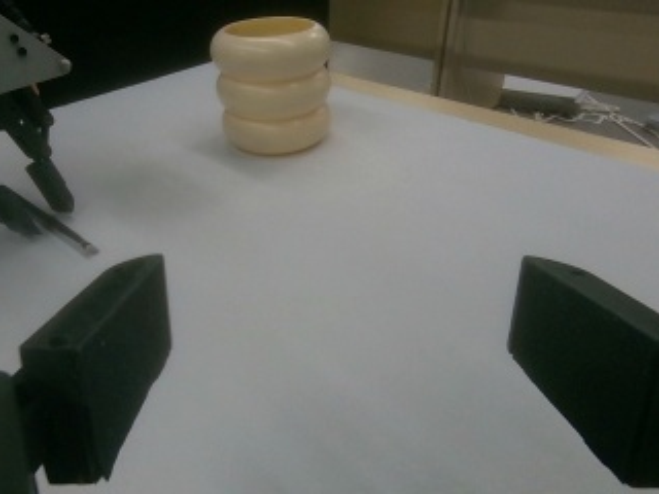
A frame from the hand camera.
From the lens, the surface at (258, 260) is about 28.9 centimeters away.
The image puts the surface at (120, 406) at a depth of 7.1 centimeters.
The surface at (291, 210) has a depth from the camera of 33.5 centimeters.
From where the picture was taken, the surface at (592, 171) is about 37.6 centimeters away.
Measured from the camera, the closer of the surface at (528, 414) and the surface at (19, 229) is the surface at (528, 414).
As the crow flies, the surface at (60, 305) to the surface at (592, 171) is 40.3 centimeters.
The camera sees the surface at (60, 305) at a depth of 25.6 centimeters.
